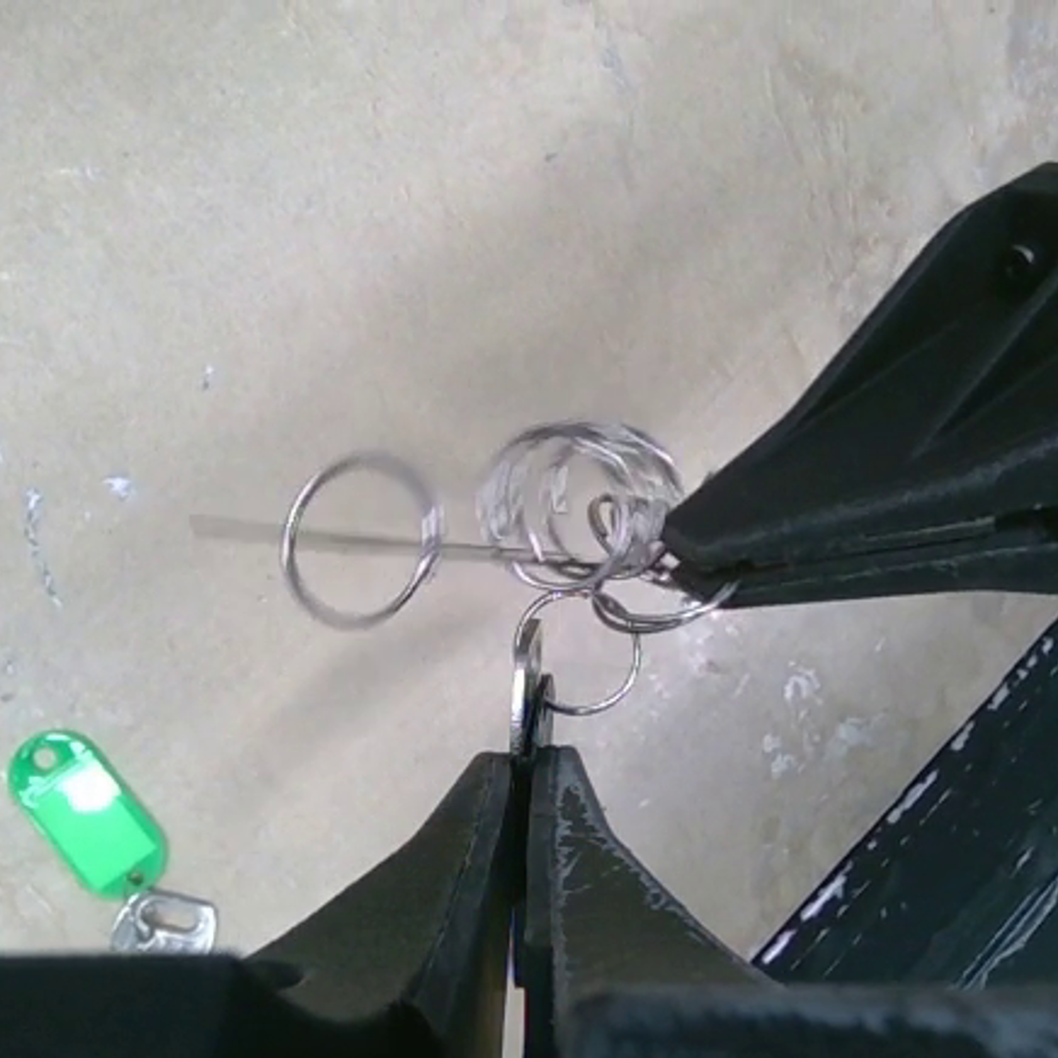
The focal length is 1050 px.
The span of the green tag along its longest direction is 4.8 cm.
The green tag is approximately 2.2 cm in width.
